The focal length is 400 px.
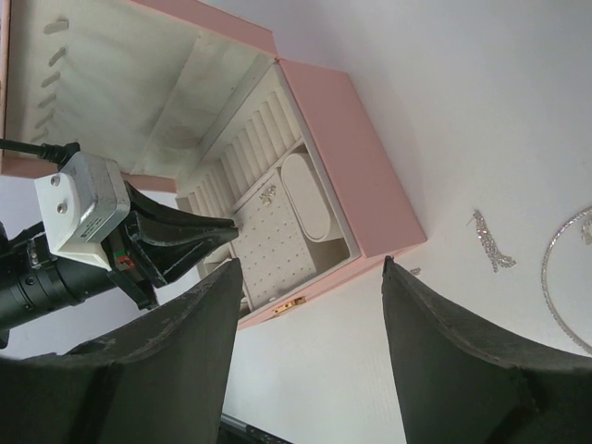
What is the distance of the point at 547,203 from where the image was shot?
0.25 m

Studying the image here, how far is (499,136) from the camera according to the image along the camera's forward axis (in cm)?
26.7

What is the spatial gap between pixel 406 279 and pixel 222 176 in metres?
0.32

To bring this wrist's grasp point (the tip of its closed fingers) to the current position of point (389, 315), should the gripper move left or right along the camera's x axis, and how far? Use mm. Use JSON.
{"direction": "right", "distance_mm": 25}

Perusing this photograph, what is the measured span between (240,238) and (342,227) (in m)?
0.15

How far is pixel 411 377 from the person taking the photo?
0.338ft

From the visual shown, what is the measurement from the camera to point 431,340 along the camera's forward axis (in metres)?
0.09

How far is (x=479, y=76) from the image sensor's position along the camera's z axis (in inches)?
10.70

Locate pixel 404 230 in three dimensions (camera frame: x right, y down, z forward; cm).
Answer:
(8.4, 0.7, 30.5)

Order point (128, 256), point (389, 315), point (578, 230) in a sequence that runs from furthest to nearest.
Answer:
1. point (128, 256)
2. point (578, 230)
3. point (389, 315)

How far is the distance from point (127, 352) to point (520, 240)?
266 mm

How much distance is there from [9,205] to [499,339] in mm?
859

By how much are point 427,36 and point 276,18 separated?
0.20 meters

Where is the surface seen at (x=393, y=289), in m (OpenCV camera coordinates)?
(0.031, 0.021, 0.126)

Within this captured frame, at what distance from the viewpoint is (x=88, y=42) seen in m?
0.29

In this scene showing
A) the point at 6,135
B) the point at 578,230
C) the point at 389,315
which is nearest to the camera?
the point at 389,315

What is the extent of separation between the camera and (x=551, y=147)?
24.2cm

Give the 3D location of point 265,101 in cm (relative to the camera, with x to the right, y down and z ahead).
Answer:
(-2.6, -10.5, 34.9)

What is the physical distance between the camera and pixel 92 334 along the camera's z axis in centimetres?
79.0

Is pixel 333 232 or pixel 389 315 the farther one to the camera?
pixel 333 232

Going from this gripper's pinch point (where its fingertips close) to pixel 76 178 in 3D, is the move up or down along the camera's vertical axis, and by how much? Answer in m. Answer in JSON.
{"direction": "up", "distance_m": 0.044}

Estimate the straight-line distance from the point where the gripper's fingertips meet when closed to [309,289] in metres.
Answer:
0.18

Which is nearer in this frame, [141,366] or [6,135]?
[141,366]

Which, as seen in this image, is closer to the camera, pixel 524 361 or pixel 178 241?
pixel 524 361

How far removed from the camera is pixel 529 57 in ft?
0.81

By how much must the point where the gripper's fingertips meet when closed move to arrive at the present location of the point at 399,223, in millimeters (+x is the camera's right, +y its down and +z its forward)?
(74, -16, 157)
